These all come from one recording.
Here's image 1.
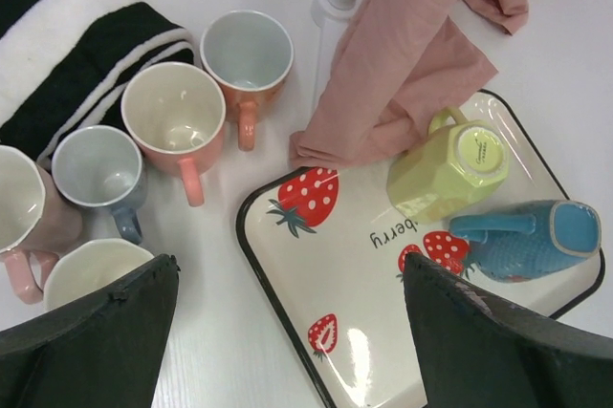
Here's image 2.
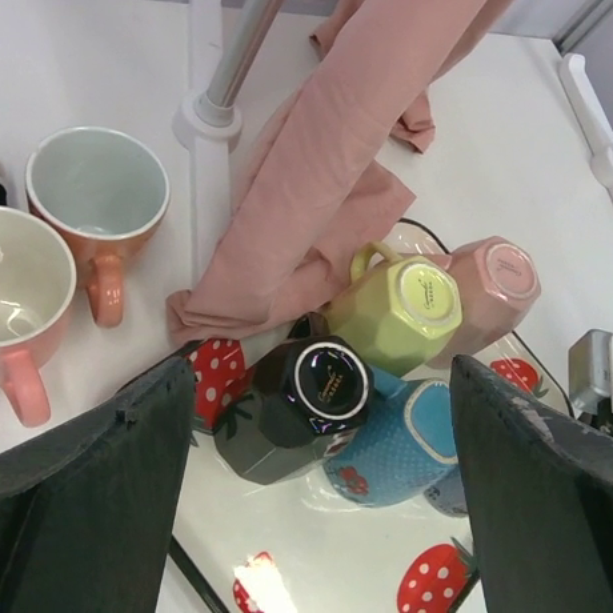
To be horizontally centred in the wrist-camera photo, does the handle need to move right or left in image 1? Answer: Right.
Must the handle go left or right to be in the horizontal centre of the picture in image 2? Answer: Right.
